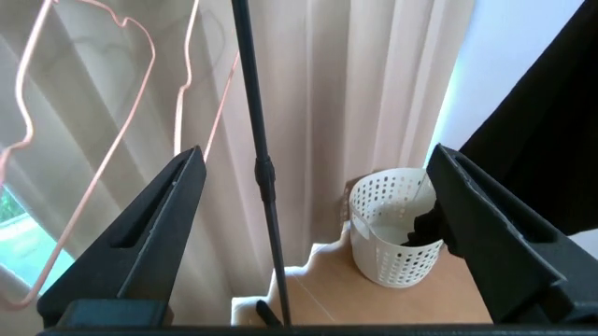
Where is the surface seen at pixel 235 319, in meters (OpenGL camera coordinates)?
(-0.225, -0.565, -1.135)

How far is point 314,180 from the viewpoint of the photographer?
1.036 meters

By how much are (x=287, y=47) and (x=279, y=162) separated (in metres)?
0.332

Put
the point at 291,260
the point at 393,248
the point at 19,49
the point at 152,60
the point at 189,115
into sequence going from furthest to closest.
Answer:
the point at 291,260
the point at 393,248
the point at 189,115
the point at 152,60
the point at 19,49

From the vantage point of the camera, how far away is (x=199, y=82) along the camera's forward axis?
577 mm

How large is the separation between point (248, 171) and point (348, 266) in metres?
0.734

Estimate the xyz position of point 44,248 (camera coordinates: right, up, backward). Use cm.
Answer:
(-46.0, -14.7, -55.4)

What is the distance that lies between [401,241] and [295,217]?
0.565 metres

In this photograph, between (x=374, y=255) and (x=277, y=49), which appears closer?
(x=277, y=49)

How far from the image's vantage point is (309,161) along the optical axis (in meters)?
0.927

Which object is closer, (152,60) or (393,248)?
(152,60)

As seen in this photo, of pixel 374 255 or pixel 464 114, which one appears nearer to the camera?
pixel 374 255

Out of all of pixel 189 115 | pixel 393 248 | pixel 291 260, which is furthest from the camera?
pixel 291 260

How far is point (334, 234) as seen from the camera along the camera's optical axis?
4.276ft

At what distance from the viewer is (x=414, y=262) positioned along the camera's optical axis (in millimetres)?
1054

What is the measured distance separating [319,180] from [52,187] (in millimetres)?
741

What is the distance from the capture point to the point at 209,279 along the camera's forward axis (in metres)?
0.884

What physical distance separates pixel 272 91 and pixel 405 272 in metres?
0.800

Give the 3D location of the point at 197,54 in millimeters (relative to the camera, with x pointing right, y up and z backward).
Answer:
(-176, 204, -545)

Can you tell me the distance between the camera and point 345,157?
1027 mm

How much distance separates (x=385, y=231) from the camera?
1380 mm

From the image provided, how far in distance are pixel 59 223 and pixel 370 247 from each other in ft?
2.877

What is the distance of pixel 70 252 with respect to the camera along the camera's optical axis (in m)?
0.558
